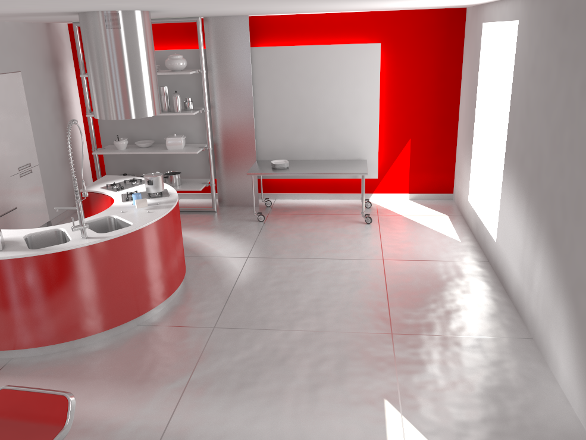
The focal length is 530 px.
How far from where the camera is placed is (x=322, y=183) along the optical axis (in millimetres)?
7828

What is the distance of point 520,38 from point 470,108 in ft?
6.46

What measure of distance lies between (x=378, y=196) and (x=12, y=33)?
521cm

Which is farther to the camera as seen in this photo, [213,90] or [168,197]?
[213,90]

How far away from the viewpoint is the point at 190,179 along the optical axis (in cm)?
763

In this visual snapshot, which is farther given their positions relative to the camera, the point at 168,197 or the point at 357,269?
the point at 357,269

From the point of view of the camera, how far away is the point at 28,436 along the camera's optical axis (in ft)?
7.53

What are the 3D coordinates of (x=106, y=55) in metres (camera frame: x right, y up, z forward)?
(-1.68, 1.48, 4.73)

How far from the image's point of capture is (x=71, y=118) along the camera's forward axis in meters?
7.58

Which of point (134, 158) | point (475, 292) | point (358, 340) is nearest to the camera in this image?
point (358, 340)

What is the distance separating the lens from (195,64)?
716cm

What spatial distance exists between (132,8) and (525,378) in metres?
4.22

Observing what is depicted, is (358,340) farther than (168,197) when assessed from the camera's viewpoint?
No

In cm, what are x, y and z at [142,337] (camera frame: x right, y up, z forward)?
(-126, -98, 441)

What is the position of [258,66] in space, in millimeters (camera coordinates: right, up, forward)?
(-463, 2054, 7072)

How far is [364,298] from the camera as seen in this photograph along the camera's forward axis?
4.94 m

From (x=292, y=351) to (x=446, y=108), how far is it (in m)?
4.56

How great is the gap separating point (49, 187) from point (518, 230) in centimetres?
580

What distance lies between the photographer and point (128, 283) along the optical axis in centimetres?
440

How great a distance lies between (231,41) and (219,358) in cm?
445

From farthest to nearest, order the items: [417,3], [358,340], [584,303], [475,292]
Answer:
[417,3] > [475,292] > [358,340] > [584,303]

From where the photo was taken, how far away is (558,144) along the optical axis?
12.2ft

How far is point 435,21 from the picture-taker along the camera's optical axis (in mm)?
6917
